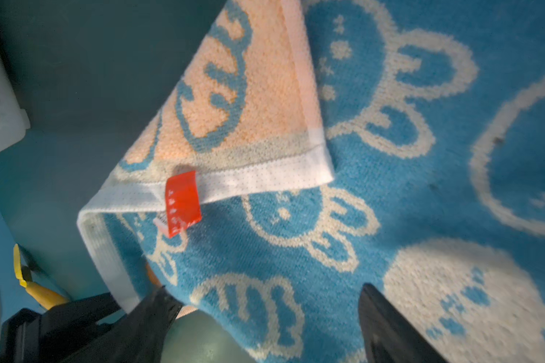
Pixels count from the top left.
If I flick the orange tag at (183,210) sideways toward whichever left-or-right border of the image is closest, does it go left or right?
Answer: left
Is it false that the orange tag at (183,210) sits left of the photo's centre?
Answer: no
